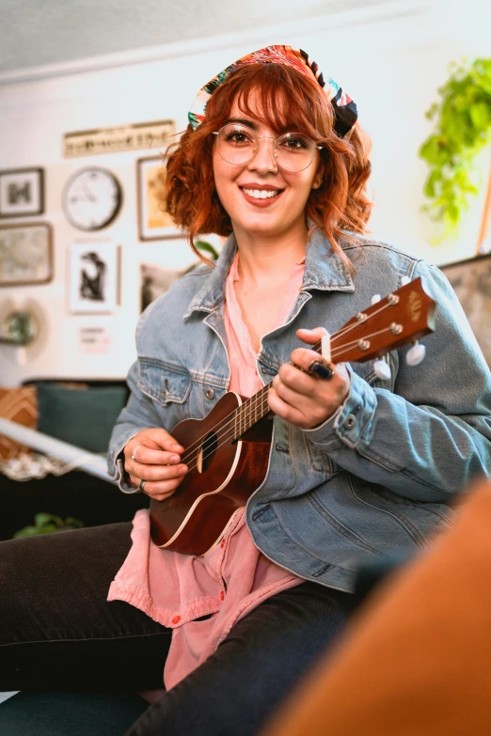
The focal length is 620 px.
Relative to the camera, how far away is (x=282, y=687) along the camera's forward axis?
0.79 meters

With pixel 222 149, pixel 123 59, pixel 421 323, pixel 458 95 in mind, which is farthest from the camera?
pixel 123 59

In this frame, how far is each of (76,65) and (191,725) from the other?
4.07m

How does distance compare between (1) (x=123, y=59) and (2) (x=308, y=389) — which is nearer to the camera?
(2) (x=308, y=389)

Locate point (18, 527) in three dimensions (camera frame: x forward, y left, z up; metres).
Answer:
(2.75, 1.01, -0.71)

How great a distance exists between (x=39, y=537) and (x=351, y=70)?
312 cm

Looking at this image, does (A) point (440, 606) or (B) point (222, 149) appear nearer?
(A) point (440, 606)

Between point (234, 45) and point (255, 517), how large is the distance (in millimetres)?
3325

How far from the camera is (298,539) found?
3.45 feet

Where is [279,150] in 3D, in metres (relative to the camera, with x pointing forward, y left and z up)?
(1.23, -0.07, 0.43)

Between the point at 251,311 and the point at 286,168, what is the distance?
0.29 meters

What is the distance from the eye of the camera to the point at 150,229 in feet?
13.0

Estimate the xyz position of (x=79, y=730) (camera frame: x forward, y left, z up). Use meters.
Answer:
(1.07, 0.29, -0.63)

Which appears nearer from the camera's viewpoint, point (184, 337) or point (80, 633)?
point (80, 633)

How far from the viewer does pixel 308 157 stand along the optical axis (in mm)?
1237

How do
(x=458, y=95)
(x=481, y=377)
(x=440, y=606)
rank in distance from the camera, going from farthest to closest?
(x=458, y=95)
(x=481, y=377)
(x=440, y=606)

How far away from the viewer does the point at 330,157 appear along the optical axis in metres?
1.27

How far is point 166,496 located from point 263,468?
280 millimetres

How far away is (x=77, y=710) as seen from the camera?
44.6 inches

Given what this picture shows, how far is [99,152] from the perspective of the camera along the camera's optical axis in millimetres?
4039

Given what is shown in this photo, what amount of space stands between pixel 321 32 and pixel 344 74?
0.27m

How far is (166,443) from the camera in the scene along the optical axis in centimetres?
129

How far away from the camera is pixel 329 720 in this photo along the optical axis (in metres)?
0.40
